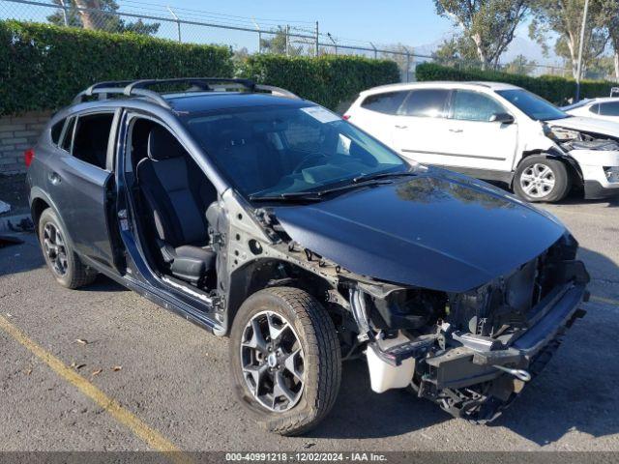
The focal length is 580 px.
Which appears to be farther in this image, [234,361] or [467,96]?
[467,96]

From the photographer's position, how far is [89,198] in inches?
174

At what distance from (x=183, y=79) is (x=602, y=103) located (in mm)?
11362

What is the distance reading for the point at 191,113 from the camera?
12.9 feet

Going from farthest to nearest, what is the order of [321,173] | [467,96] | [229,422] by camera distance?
1. [467,96]
2. [321,173]
3. [229,422]

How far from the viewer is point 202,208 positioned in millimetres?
4551

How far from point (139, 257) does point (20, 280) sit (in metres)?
2.13

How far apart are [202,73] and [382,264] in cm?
981

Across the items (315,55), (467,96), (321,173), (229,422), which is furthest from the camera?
(315,55)

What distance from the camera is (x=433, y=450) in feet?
9.90

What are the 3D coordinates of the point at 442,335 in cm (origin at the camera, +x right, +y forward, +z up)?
(64, 278, -50)

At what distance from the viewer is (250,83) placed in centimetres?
524

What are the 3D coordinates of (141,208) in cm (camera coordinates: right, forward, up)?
(-126, 434, 18)

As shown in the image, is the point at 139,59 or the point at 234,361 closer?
the point at 234,361

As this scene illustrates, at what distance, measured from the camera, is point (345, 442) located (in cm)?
310

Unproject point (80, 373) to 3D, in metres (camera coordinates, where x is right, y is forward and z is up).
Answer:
(-1.53, 3.88, -0.95)

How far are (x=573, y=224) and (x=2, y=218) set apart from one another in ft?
23.9

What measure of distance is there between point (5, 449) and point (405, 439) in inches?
84.5

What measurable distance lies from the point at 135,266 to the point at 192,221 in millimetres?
558

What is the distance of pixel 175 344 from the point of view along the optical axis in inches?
168

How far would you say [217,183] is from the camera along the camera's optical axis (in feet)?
11.5

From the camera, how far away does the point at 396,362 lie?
2.67 meters

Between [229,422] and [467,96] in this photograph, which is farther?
[467,96]
